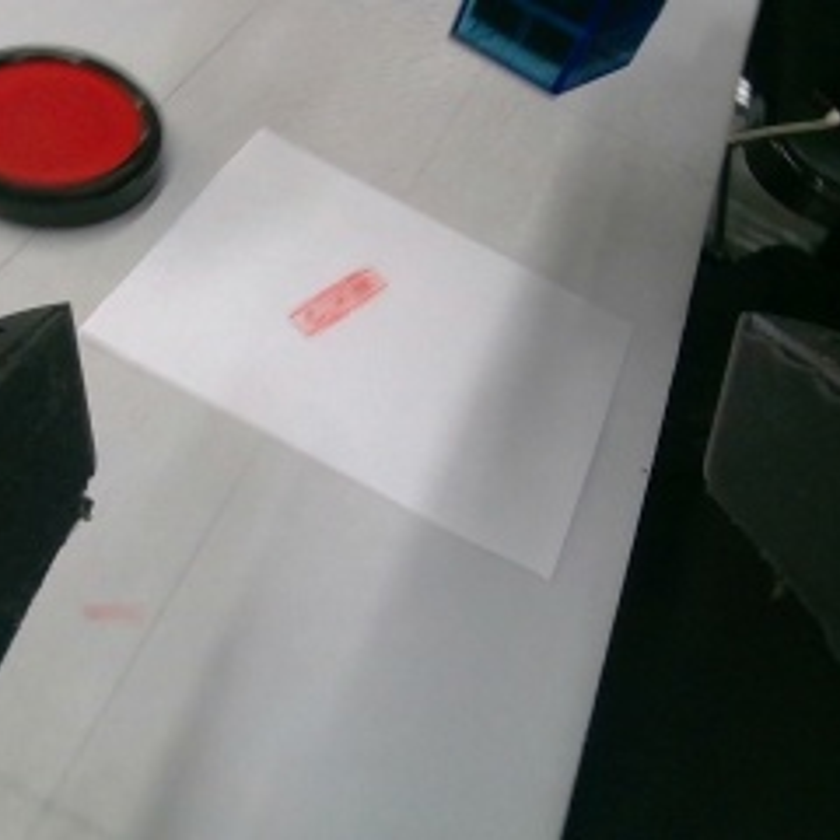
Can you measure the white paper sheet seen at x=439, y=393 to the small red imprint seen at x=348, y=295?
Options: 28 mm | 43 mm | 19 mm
43 mm
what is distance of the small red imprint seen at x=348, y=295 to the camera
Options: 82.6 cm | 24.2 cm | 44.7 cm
24.2 cm
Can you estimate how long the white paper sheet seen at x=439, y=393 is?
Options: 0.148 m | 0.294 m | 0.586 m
0.148 m
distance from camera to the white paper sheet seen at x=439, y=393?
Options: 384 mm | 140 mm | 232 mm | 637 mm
232 mm
